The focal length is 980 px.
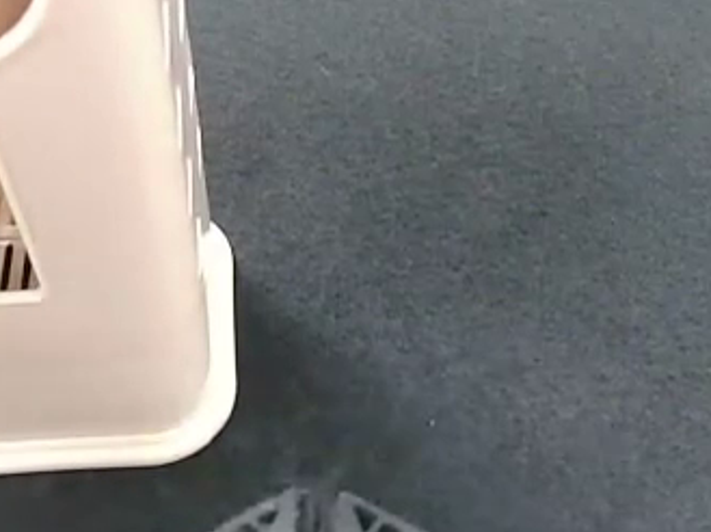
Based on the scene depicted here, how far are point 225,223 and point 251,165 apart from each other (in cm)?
2.1

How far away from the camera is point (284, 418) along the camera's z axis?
212 millimetres

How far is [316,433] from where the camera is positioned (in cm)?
21.0

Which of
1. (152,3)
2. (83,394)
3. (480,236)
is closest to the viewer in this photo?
(152,3)

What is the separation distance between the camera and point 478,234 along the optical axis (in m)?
0.247

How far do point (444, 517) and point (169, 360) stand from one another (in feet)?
0.210

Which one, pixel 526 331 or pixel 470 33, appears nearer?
pixel 526 331

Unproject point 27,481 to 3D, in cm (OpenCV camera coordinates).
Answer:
(-6.7, 4.4, 19.9)

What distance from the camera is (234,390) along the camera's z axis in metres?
0.212

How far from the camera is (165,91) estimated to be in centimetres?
14.5

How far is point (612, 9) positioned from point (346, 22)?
8.1 cm

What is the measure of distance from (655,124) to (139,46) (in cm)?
17.8

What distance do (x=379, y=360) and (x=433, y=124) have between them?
0.079 m

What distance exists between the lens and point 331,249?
9.58 inches

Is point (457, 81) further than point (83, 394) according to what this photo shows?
Yes

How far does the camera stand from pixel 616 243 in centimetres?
24.6

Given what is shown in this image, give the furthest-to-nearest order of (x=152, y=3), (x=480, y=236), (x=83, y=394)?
(x=480, y=236) > (x=83, y=394) > (x=152, y=3)

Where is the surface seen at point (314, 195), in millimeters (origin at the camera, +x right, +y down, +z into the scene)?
(-11, -18, 254)

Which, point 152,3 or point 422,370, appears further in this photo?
point 422,370

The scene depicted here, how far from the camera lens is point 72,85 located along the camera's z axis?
0.450ft

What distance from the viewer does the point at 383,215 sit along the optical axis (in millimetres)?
251

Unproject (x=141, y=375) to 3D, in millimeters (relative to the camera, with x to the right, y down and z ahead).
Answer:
(-42, 21, 192)

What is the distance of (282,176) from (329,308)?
45mm
